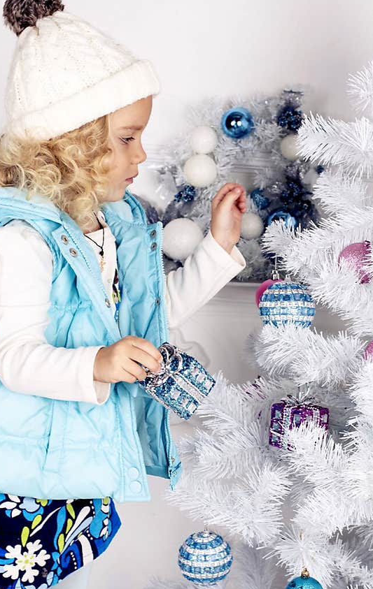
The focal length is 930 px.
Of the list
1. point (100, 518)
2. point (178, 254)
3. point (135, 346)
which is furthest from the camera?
point (178, 254)

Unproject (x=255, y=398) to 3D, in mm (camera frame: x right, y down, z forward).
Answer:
(113, 172, 1531)

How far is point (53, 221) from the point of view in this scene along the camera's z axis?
4.18 ft

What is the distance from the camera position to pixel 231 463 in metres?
1.49

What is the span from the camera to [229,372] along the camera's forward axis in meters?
1.84

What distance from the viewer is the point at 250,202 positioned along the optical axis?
1789mm

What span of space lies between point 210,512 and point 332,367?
0.99 feet

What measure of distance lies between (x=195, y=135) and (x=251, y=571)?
80 cm

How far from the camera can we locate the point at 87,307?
1.32 m

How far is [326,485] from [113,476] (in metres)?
0.31

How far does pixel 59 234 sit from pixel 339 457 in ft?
1.68

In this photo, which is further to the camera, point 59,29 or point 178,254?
point 178,254

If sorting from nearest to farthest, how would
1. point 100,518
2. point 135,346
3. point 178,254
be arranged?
point 135,346
point 100,518
point 178,254

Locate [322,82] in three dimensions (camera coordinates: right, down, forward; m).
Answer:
(0.26, -0.41, 1.82)

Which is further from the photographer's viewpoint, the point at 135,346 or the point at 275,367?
the point at 275,367

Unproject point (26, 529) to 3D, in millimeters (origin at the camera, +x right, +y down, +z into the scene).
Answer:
(-230, 336, 1324)

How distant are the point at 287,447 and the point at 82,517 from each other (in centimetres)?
33

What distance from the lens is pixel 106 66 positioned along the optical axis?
1300mm

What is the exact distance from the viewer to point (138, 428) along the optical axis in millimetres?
1477

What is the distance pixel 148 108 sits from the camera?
1.37m

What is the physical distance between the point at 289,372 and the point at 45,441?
1.52 feet

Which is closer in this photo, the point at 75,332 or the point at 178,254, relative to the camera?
the point at 75,332

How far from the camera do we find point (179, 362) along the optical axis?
1.27 metres
